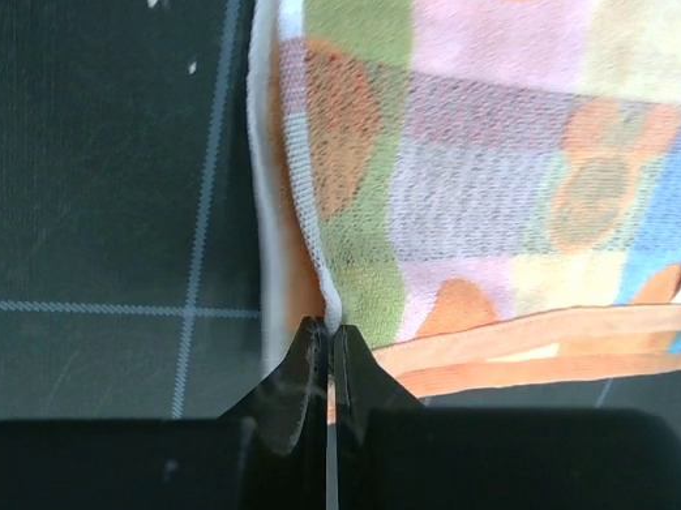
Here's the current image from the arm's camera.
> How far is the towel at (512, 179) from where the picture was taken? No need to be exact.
17 cm
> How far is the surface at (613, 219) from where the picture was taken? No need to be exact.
20 cm
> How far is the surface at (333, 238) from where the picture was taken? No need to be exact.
16 cm
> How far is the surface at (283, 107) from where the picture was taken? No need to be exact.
14 cm
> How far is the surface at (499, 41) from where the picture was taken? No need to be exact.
15 cm
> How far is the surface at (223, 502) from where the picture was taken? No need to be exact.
3 cm
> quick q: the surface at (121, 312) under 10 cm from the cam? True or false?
False
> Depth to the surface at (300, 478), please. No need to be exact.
6 cm
